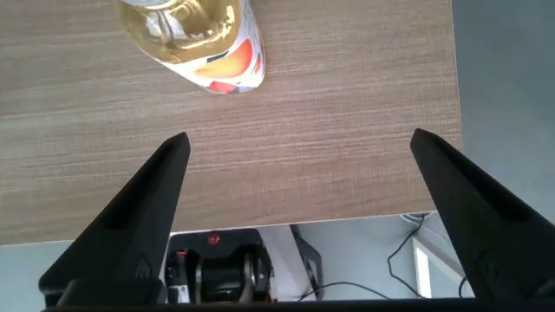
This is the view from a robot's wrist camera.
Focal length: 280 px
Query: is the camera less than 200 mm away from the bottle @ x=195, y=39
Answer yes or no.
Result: Yes
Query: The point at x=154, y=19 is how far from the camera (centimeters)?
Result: 12.6 cm or so.
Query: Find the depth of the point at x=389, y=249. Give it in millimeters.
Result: Approximately 1009 mm.
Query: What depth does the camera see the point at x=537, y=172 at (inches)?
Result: Estimated at 37.0 in.
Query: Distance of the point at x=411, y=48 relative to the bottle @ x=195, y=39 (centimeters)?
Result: Somewhere around 21.8 cm.
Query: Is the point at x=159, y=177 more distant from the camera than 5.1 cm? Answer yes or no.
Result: Yes
